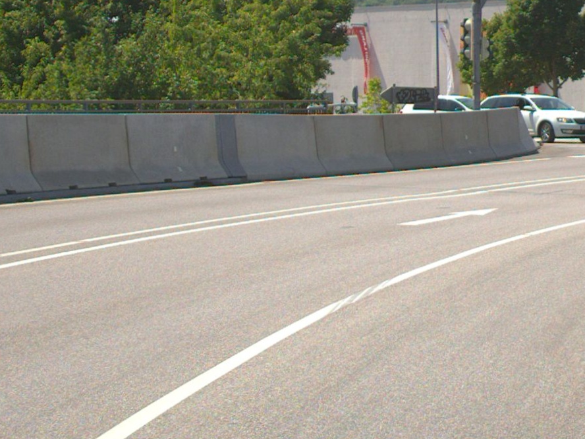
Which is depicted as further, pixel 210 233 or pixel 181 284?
pixel 210 233

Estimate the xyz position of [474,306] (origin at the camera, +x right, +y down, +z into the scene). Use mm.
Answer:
(1410, 672, 17495)

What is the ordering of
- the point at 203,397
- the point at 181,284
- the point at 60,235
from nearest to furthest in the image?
the point at 203,397
the point at 181,284
the point at 60,235

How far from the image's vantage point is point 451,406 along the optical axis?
12.0 m

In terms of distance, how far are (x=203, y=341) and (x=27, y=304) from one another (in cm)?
268

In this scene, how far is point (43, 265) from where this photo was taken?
20.6 meters

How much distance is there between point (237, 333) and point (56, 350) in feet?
5.26

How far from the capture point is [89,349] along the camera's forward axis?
14263mm

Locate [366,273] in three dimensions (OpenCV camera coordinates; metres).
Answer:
(0.67, 0.49, 20.58)

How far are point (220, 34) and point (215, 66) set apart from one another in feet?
3.21

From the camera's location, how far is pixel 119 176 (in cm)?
3474

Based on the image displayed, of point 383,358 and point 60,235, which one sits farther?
point 60,235

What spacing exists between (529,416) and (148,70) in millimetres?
36030

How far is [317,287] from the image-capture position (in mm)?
19026

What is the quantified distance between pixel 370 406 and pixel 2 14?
158ft

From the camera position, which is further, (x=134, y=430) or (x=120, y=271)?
(x=120, y=271)

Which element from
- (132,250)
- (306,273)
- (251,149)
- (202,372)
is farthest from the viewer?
(251,149)

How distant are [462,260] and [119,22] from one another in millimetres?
36307

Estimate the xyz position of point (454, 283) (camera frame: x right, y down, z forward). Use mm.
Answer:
(1400, 545, 19488)

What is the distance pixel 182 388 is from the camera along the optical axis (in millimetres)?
12419

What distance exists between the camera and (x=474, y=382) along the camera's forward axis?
12923 mm

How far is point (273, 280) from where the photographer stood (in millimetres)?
19636

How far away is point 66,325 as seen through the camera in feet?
51.4
